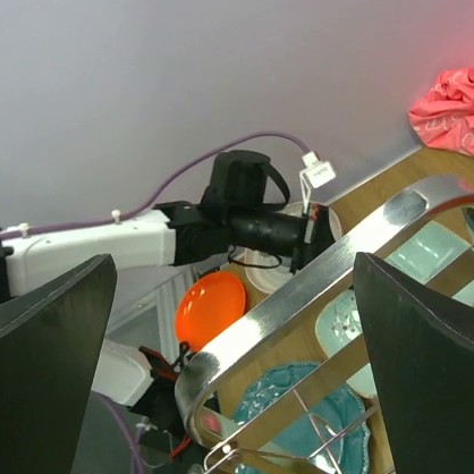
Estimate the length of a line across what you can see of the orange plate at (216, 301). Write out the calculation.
True size ≈ 14.8 cm
Edge pixels: (176, 334), (240, 281)
Apparent size = √((240 − 176)² + (334 − 281)²) = 83 px
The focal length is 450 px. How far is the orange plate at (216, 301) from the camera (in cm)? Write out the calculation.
Distance from the camera = focal length × true size ÷ apparent size = 450 × 14.8 ÷ 83 = 80.2 cm
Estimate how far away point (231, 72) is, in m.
0.662
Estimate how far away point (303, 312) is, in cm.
21.0
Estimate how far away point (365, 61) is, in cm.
70.1
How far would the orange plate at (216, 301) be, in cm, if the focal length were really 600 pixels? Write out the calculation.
Distance from the camera = focal length × true size ÷ apparent size = 600 × 14.8 ÷ 83 = 107.0 cm
